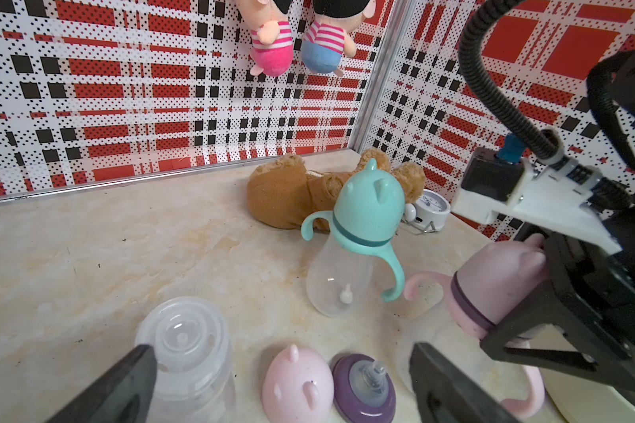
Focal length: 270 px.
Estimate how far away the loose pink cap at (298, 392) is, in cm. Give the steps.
Actual size ≈ 6.2 cm
Edge pixels: (264, 377), (331, 406)
Size in pixels = √((331 − 264)² + (406 − 377)²) = 73 px
Distance = focal length × actual size / size in pixels = 270 × 6.2 / 73 = 22.9 cm
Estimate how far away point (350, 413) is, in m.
0.25
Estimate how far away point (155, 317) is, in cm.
15.6
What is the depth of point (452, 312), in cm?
23.6
